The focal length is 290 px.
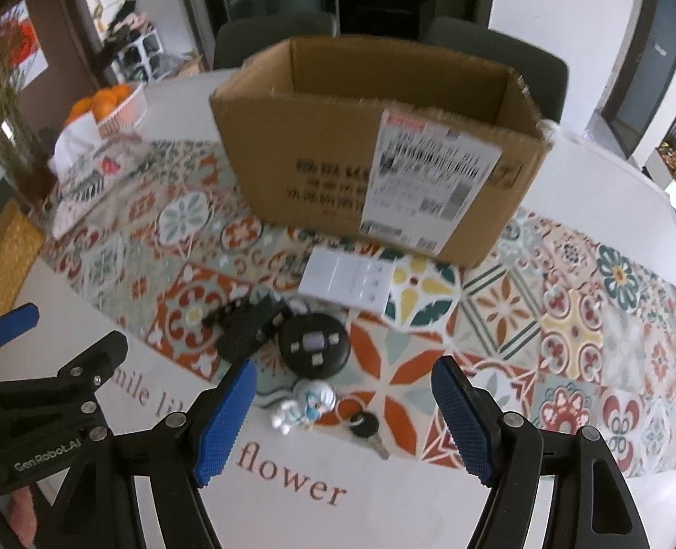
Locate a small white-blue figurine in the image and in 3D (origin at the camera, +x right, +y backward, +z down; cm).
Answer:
[304,406], at (-2.4, -19.3, 9.4)

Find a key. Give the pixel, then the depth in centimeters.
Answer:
[368,430], 20.2 centimeters

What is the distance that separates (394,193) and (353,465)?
0.208 meters

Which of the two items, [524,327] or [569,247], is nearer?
[524,327]

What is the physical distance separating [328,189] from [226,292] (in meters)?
0.138

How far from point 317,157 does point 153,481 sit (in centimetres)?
20.4

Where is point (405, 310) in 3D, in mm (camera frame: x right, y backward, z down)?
(59, -250, 32)

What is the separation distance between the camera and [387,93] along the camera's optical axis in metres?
0.267

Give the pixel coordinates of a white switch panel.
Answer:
(349, 278)

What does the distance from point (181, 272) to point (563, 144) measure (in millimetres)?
624

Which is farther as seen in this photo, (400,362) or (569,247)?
(569,247)

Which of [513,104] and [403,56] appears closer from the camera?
[513,104]

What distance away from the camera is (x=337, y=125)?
0.169 m

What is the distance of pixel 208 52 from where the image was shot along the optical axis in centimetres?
130.1

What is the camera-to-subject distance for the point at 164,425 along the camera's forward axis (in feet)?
0.217

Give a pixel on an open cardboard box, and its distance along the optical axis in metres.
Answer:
(373, 154), 0.181 metres

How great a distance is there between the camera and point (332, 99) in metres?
0.154

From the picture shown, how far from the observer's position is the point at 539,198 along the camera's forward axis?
0.309m

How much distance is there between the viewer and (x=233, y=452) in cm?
19.8

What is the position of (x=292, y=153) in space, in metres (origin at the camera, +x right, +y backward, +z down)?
(-0.034, -0.202, -0.089)

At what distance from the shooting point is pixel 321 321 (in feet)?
0.734
